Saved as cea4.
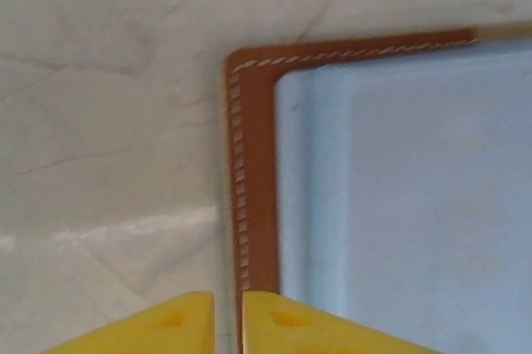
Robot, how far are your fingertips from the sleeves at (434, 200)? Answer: Distance from the fingertips to the sleeves at (434, 200): 5.5 cm.
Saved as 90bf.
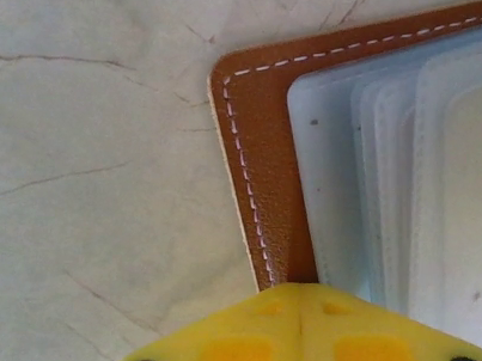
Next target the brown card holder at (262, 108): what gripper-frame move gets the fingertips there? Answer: To land the fingertips on the brown card holder at (262, 108), translate the gripper 0.6 cm to the left, 4.2 cm up and 0.2 cm forward.
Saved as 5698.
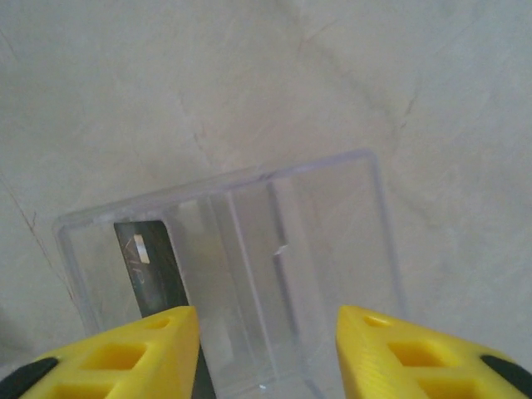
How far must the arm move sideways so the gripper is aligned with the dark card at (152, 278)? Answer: The side offset from the fingertips to the dark card at (152, 278) works out to 4.6 cm to the left.
